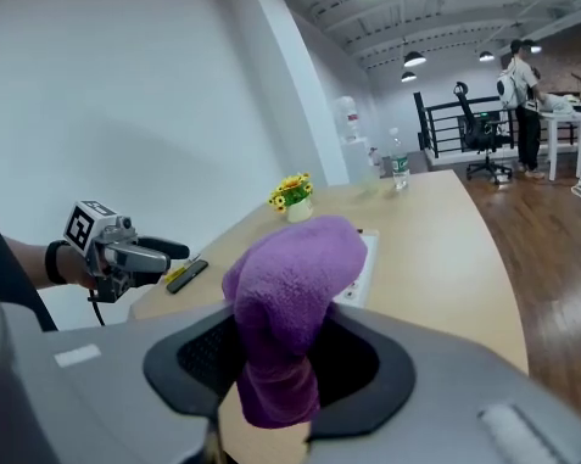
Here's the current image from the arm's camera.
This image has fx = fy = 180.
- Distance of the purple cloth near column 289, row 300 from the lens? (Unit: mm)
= 83
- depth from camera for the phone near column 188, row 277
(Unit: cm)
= 59.9
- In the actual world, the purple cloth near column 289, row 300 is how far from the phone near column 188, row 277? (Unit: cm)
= 64.5
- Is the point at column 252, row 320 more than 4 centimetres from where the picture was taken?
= yes
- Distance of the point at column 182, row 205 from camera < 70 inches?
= yes
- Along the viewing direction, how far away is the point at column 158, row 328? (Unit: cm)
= 6.4
